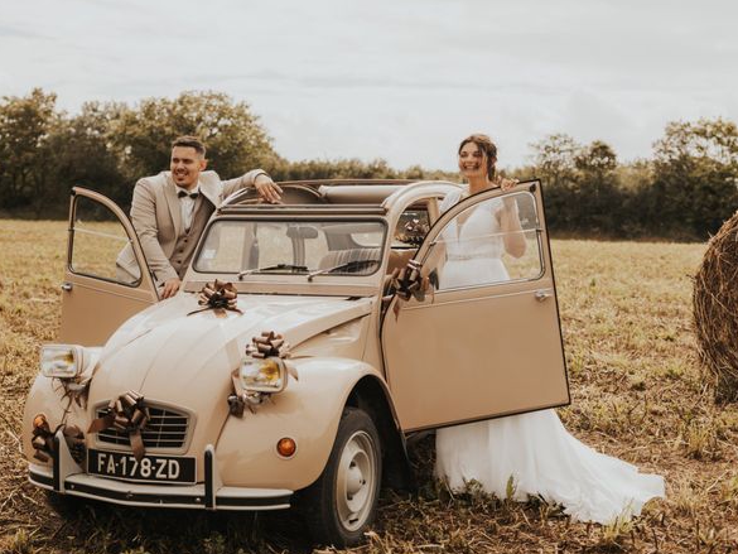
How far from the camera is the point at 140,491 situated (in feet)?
15.2

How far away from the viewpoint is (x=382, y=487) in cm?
600

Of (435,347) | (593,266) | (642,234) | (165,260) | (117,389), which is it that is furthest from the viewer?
(642,234)

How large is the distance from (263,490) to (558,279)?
13.9 meters

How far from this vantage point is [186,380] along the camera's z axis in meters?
4.77

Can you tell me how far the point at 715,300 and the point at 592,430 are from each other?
208 cm

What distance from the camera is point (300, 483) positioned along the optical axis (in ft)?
15.2

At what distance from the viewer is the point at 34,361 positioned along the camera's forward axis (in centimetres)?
999

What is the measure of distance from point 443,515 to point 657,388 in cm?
426

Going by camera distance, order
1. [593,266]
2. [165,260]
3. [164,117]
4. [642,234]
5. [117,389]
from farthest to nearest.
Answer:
[164,117] → [642,234] → [593,266] → [165,260] → [117,389]

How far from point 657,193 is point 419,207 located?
35.2 meters

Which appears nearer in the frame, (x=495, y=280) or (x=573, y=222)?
(x=495, y=280)

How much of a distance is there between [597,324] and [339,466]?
8.32 meters

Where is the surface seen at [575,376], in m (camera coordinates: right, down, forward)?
(2.11, 1.02, 9.59)

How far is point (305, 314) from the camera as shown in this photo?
5.44 metres

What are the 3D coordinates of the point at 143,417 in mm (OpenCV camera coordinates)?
(-1140, 707, 4713)

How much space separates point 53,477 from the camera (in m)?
4.87

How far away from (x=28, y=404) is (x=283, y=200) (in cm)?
252

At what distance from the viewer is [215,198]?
7.24m

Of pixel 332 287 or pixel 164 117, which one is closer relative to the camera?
pixel 332 287

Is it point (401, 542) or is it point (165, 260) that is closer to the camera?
point (401, 542)

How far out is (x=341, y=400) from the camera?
483 cm

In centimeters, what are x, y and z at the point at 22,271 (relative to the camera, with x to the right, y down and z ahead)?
(-681, -10, 1830)
